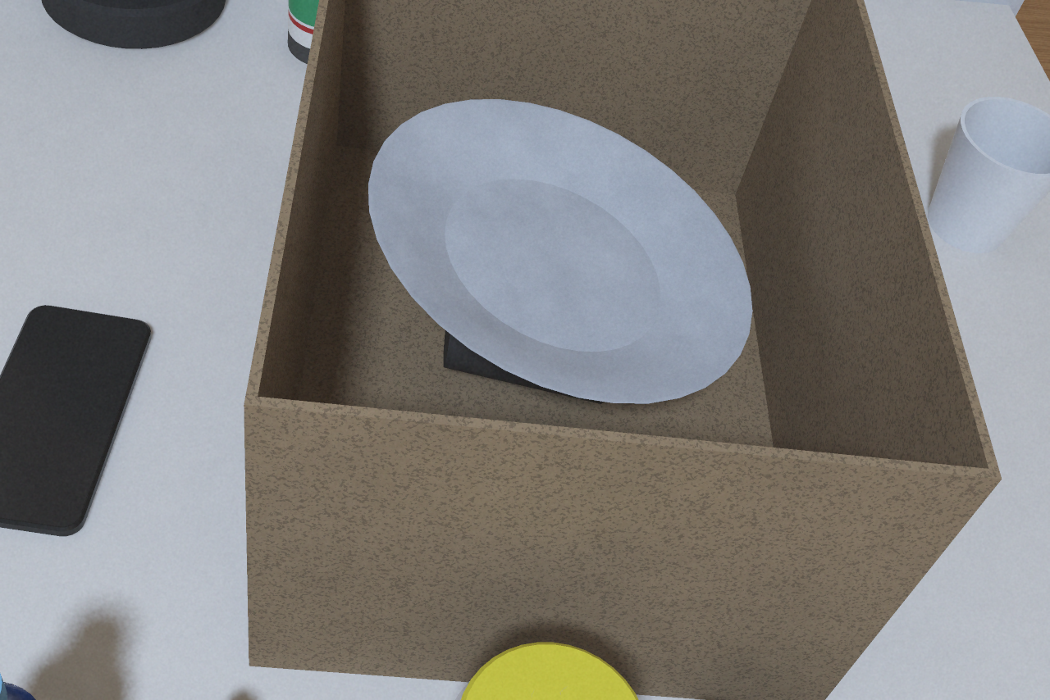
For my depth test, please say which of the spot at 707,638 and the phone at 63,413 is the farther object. The phone at 63,413
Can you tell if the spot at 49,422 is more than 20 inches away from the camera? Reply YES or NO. YES
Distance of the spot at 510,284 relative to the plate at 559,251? 1.9 inches
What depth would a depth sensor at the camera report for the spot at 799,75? 31.6 inches
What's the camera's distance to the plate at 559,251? 28.5 inches
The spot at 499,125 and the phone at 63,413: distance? 11.9 inches
